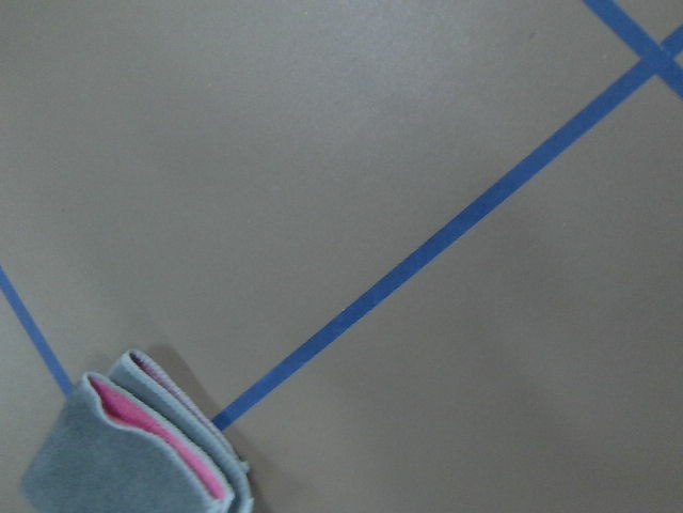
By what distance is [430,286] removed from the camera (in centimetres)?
27.6

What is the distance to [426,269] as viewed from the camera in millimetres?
277

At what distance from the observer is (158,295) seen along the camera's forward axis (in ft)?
1.07

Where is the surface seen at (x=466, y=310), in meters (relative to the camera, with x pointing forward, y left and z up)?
(0.270, -0.069, -0.031)

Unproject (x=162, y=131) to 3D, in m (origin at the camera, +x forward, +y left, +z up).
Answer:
(0.328, 0.119, 0.082)

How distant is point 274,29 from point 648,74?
211mm

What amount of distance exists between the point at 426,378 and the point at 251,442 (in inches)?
4.59

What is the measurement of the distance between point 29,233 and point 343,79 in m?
0.25

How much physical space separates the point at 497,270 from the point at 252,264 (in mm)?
146

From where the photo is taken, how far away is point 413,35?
282 millimetres

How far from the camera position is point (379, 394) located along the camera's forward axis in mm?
283

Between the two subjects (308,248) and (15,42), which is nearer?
(308,248)

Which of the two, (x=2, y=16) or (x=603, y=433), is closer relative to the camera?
(x=603, y=433)

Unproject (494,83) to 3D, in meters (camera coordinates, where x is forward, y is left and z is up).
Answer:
(0.269, -0.084, 0.093)

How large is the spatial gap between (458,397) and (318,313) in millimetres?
92

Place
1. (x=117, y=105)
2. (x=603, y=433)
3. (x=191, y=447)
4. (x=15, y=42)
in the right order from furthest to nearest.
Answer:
(x=15, y=42)
(x=117, y=105)
(x=191, y=447)
(x=603, y=433)

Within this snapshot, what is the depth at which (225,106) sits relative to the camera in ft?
1.03

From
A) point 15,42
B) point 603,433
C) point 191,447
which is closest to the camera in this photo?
point 603,433

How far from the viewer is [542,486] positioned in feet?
0.84

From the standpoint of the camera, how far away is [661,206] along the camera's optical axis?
24.5 centimetres

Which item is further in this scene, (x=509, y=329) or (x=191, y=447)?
(x=191, y=447)

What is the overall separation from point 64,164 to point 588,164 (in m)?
0.34

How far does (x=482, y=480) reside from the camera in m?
0.27
